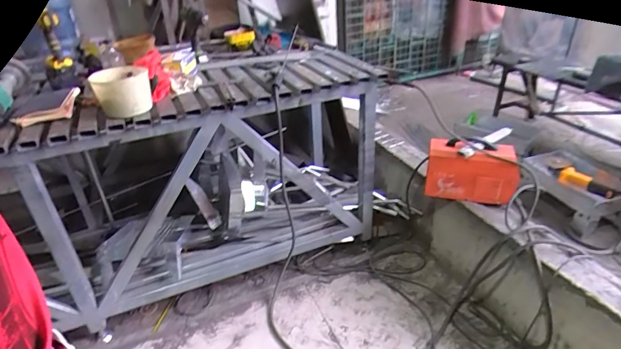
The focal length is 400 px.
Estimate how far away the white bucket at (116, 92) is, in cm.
124.3
